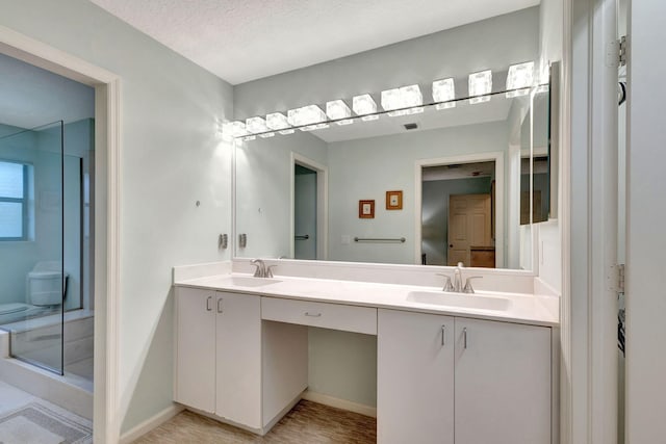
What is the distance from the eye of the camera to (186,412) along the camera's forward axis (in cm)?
211

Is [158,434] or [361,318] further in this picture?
[158,434]

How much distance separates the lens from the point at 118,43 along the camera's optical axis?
1776mm

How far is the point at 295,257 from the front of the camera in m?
2.36

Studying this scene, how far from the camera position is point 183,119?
219 cm

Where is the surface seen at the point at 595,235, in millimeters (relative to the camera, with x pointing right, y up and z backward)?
(889, -46, -1028)

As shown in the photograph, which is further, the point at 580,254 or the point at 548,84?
the point at 548,84

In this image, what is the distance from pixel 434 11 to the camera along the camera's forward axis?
5.68 ft

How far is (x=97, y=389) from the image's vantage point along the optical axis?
1750 mm

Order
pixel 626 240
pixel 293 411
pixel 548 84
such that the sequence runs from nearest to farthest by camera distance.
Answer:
pixel 626 240 < pixel 548 84 < pixel 293 411

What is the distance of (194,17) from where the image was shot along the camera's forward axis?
1.77 metres

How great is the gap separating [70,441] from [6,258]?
2200mm

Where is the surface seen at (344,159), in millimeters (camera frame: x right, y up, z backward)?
(88, 459, -2236)

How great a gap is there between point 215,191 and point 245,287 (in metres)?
0.86

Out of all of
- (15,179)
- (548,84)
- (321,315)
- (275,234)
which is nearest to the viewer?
(548,84)

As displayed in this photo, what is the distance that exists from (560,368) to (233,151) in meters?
2.54

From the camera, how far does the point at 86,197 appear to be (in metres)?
2.74

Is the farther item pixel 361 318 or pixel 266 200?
pixel 266 200

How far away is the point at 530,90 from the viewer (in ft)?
5.54

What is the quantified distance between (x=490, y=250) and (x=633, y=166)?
921 mm

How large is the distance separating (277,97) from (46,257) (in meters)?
2.73

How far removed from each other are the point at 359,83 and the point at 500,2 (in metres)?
0.89

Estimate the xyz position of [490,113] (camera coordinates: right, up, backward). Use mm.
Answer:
(945, 648, -1821)
